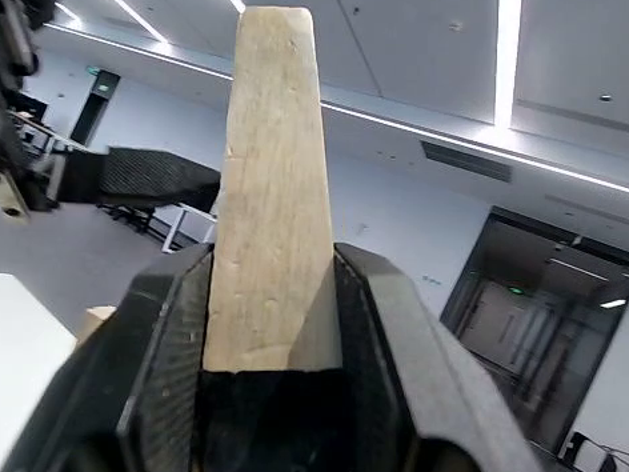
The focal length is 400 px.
Locate any bar and estimate the distance from the camera (millimetres).

x=272, y=190, 102mm

So how far away from us is the surface at x=201, y=248 in this picture? I need it in millimetres.

About 92mm

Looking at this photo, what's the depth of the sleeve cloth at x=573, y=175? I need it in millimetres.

Not in frame

Range to the surface at x=300, y=271? I need it in millimetres.

About 91mm

